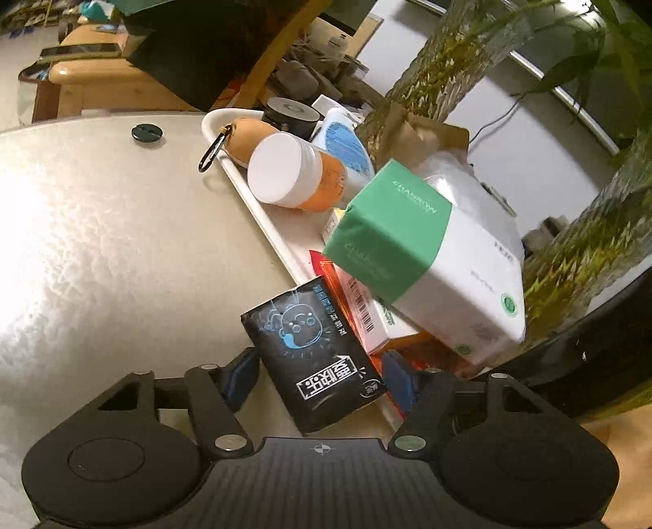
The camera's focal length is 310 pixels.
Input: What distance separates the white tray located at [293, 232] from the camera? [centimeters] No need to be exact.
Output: 22
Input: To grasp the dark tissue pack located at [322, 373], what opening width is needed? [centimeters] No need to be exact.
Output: 4
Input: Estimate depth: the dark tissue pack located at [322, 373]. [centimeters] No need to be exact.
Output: 14
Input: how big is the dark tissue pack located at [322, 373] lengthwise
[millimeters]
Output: 64
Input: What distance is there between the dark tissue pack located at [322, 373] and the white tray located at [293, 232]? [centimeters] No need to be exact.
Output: 12
